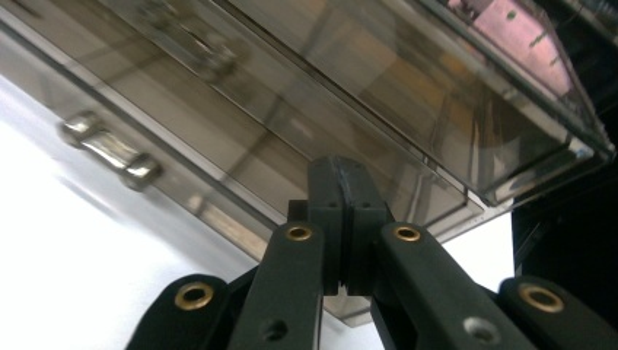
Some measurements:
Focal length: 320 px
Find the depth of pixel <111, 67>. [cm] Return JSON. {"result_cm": 14.6}
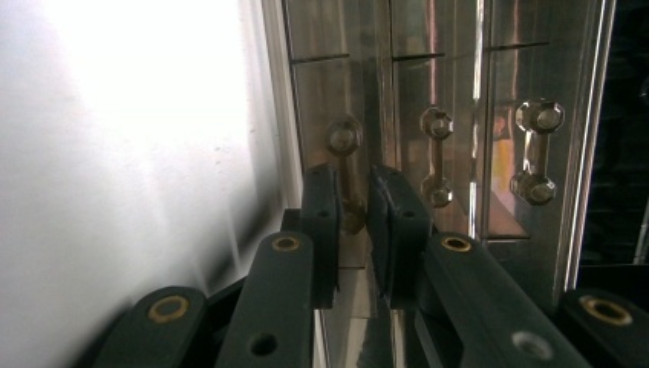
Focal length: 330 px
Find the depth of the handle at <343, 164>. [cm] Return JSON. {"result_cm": 11.1}
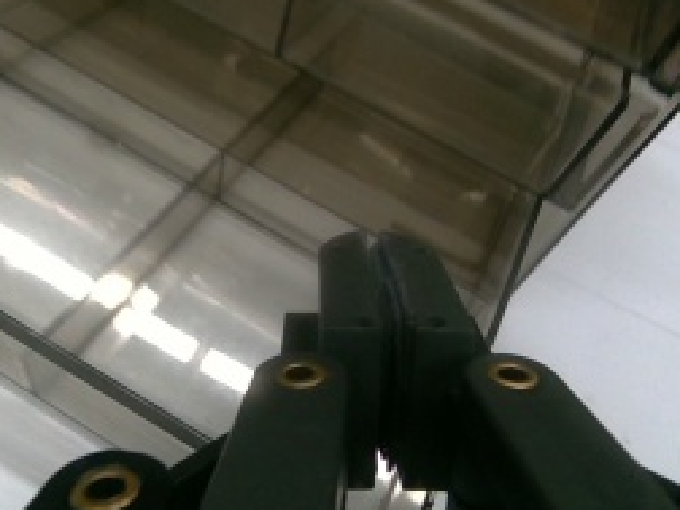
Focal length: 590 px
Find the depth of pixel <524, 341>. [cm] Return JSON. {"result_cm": 16.1}
